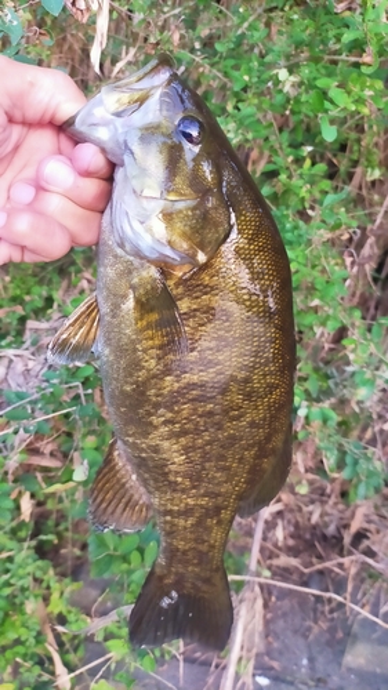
<question>Range to the fish seen at (181, 345)?</question>
<answer>47.8 cm.</answer>
<question>Longest side of the fish seen at (181, 345) — how long?</question>
<answer>33.5 cm.</answer>
